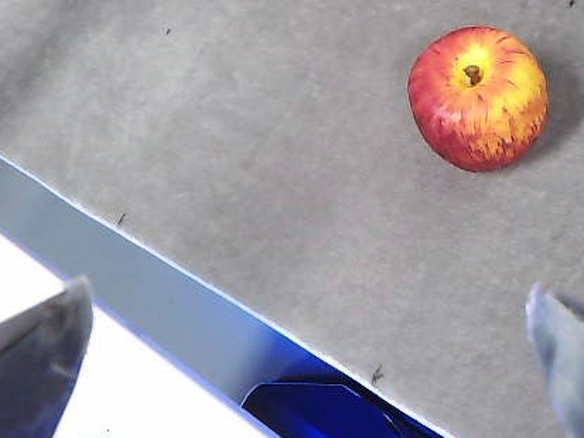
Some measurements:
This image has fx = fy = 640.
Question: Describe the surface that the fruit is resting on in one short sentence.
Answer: It is resting on a plain grey surface with a few small dark marks.

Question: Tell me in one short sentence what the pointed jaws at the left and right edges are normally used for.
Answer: They are normally used for gripping and picking up objects.

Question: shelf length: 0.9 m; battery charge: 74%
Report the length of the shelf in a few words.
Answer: 0.9 m

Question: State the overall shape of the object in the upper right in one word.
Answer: Round

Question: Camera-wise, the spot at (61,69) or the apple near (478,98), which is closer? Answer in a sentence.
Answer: The closer one is the apple near (478,98).

